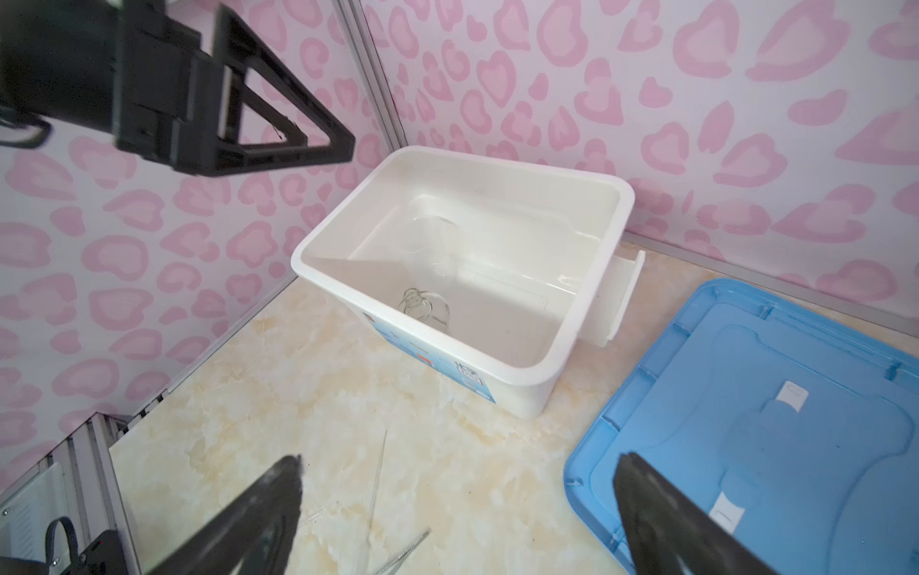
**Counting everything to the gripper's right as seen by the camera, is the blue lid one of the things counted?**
yes

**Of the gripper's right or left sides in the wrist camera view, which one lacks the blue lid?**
left

